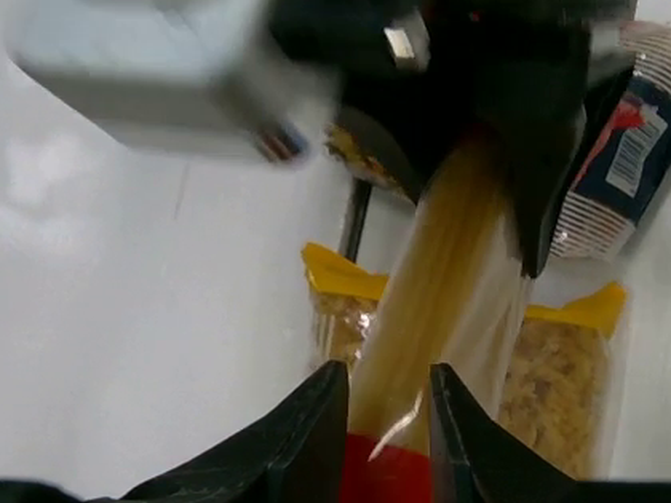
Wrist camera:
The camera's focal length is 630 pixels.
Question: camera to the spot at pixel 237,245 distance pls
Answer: about 465 mm

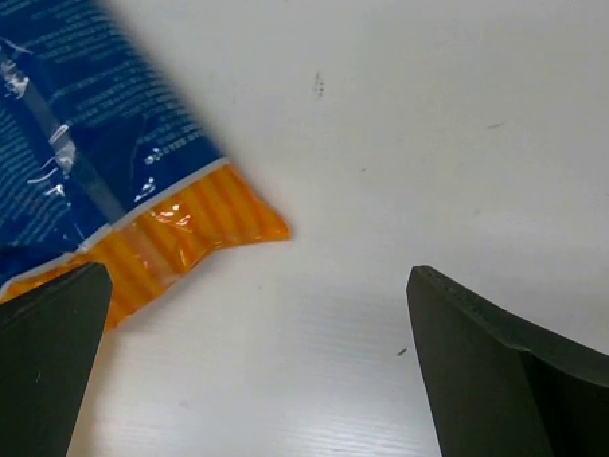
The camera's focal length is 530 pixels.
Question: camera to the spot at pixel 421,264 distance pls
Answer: about 351 mm

